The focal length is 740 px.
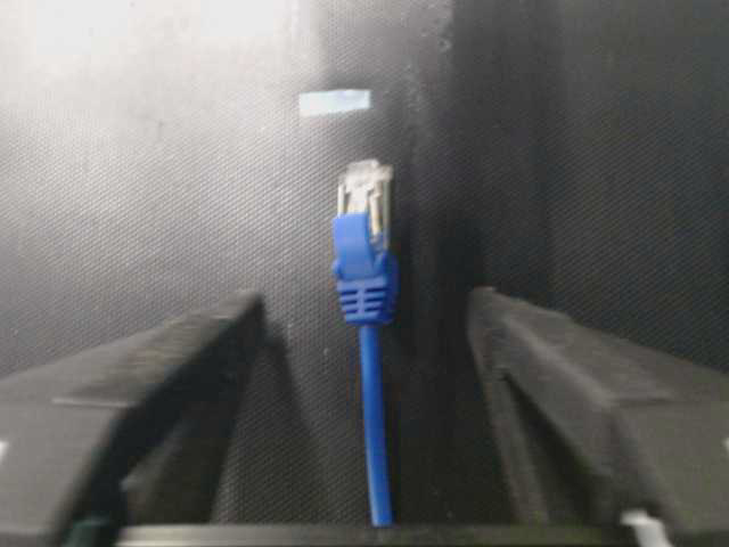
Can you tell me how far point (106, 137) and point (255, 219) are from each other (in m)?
0.044

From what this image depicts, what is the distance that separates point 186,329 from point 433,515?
0.225 ft

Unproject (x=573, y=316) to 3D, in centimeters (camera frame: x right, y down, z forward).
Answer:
(4.8, 0.7, 16.6)

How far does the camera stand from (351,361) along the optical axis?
0.547 feet

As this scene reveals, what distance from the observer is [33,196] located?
182 millimetres

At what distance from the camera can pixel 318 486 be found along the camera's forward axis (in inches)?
6.34

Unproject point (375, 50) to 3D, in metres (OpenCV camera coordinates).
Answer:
(0.004, -0.058, 0.184)

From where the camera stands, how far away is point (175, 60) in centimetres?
18.8

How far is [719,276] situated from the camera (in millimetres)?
165

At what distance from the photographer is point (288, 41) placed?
0.187 meters

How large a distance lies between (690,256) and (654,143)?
2.8 centimetres

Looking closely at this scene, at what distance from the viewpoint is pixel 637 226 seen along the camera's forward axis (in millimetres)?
169

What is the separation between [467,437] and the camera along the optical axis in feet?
0.528

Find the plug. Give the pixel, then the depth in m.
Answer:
(366, 199), 0.162 m

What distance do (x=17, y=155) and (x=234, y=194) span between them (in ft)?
0.186
